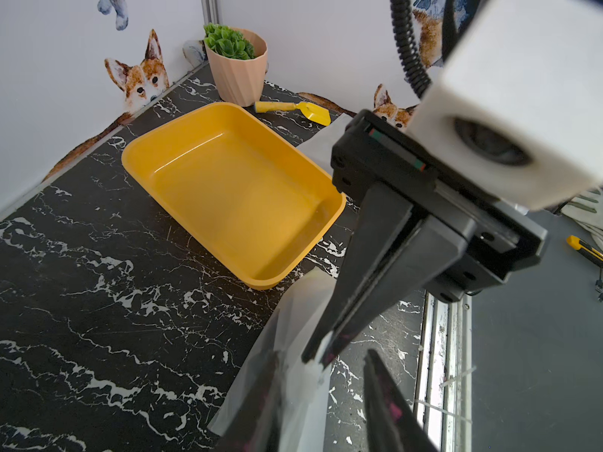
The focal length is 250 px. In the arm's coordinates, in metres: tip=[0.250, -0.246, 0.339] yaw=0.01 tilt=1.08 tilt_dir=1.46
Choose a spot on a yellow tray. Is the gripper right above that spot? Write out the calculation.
Yellow tray: pixel (250, 196)
Where the gripper would land: (322, 365)
Offset right in the image ≈ -0.089 m
Offset up in the image ≈ 0.311 m
Image right, in the arm's axes = (cos(yaw), sin(yaw)) = (cos(0.01), sin(0.01)) = (1.000, 0.010)
Image up, in the arm's axes = (-sin(yaw), cos(yaw)) = (-0.010, 1.000)
Move = offset right * image right + offset up * image up = -0.089 * (1.000, 0.010) + 0.311 * (-0.010, 1.000) = (-0.092, 0.310) m
New position = tip + move = (0.250, -0.246) + (-0.092, 0.310) = (0.158, 0.064) m
Length of the move = sqrt((-0.092)^2 + 0.310^2) = 0.323 m
Lined up (within 0.02 m)? 0.323 >= 0.02, so no
